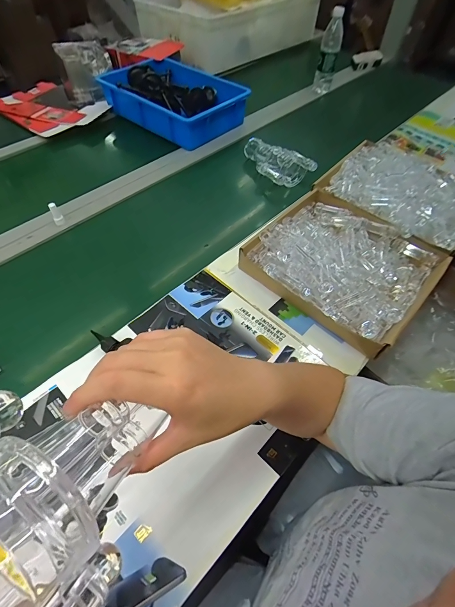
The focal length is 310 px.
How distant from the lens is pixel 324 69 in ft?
3.820

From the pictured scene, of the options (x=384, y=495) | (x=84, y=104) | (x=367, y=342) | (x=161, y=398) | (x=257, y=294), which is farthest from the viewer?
(x=84, y=104)

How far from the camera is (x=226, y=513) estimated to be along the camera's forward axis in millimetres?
396

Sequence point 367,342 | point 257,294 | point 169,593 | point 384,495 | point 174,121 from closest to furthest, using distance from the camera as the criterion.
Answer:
point 384,495, point 169,593, point 367,342, point 257,294, point 174,121

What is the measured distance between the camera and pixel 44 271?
87.6 cm

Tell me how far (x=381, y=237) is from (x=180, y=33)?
1.206 m

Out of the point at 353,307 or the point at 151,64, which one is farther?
the point at 151,64

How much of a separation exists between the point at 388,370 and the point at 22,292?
0.997m

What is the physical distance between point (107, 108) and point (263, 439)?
1104mm

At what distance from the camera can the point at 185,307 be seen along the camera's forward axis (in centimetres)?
56.8

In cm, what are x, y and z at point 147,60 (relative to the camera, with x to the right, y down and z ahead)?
(-28.2, -85.4, 110.0)

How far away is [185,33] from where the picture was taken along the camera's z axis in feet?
4.009

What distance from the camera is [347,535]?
282mm

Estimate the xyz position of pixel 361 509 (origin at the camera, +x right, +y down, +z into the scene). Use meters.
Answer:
(0.129, 0.199, 0.301)

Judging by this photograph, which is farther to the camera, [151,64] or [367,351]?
[151,64]

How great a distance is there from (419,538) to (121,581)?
12.42 inches

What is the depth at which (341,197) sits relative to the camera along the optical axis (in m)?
0.698

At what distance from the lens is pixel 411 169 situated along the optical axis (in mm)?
701

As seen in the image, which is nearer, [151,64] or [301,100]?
[151,64]

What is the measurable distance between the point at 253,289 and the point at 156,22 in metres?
1.299

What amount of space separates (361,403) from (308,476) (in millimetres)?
304

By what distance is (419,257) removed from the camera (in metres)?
0.612

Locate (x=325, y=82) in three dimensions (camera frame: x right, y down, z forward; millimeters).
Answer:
(375, -846, 1200)
